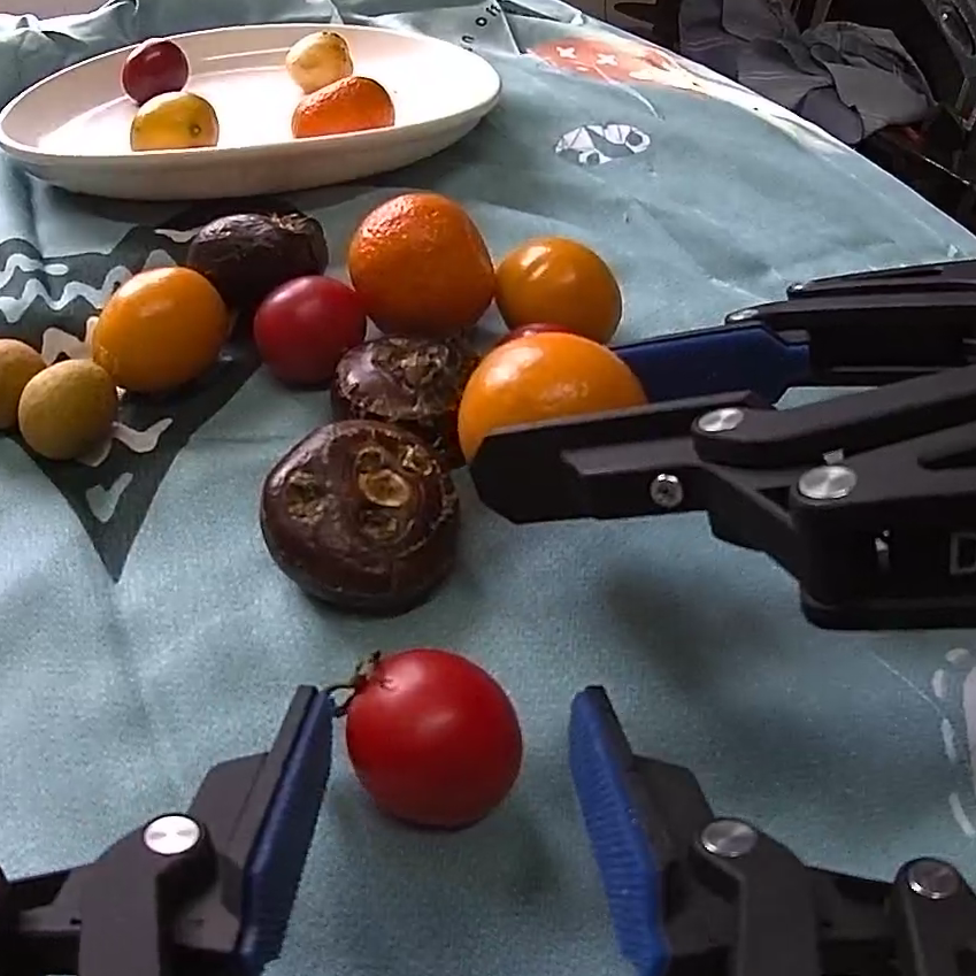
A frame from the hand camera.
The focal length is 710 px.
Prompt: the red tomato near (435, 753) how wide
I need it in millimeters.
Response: About 29 millimeters.

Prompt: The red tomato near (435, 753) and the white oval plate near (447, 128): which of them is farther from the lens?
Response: The white oval plate, by depth.

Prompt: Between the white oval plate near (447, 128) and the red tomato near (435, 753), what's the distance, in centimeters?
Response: They're about 24.6 centimeters apart.

